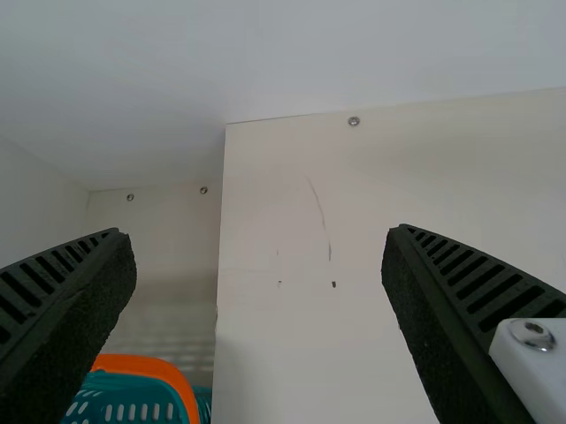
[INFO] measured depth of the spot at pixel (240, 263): 39 centimeters.
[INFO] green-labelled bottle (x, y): No green-labelled bottle in this image.
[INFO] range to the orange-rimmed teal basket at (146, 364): 32 centimeters.
